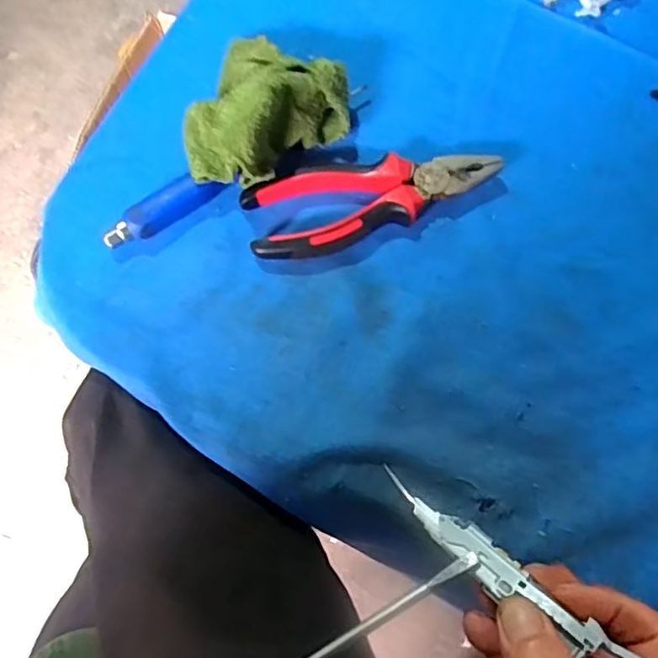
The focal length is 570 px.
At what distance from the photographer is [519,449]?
319mm

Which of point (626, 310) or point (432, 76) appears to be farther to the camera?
point (432, 76)

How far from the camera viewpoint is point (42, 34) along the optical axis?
1.14 m

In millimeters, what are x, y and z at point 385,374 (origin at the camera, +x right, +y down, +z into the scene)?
(33, 26, 328)

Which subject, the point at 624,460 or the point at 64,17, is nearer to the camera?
the point at 624,460

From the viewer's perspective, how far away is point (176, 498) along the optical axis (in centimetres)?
32.5

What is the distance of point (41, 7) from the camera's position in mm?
1153

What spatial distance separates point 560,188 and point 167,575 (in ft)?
1.10

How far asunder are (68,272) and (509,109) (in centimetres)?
30.4

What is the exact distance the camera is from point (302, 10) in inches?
16.14

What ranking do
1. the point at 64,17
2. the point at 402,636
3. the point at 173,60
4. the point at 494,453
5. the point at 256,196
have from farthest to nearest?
1. the point at 64,17
2. the point at 402,636
3. the point at 173,60
4. the point at 256,196
5. the point at 494,453

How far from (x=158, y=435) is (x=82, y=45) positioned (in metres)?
1.13

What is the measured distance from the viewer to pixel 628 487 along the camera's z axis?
1.029 feet

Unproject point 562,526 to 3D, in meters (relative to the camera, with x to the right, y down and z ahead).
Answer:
(0.124, 0.105, 0.305)

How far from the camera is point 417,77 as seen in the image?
0.39 meters

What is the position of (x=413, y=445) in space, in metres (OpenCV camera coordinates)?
(0.046, 0.064, 0.314)

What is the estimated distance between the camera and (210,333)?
339 mm

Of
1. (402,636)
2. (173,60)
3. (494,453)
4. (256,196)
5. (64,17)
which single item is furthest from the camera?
(64,17)

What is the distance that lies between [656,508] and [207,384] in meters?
0.26

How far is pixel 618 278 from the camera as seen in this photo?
1.158ft

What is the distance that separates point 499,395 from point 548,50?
0.826 feet

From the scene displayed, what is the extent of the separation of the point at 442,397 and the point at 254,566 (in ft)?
0.49

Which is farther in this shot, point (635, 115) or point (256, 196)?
point (635, 115)
